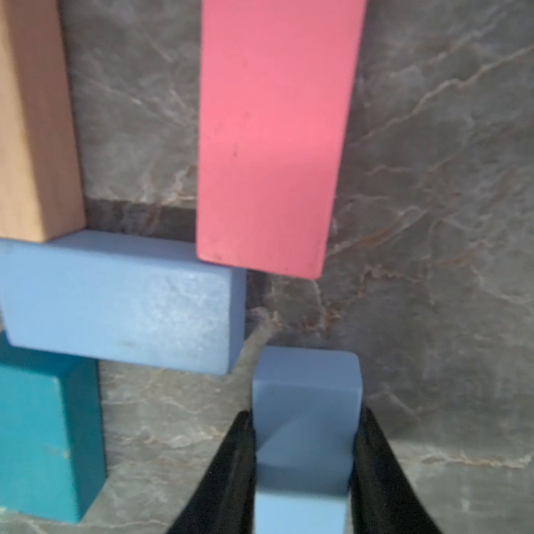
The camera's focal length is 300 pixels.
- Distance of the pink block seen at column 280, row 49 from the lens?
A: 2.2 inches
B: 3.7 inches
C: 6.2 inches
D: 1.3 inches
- A
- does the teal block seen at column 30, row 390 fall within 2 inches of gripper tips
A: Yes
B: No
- B
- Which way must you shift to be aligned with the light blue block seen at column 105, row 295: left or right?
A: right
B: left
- B
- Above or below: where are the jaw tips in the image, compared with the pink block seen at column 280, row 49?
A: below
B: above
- A
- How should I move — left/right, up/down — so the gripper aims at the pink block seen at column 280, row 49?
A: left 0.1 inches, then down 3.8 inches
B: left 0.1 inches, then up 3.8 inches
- B
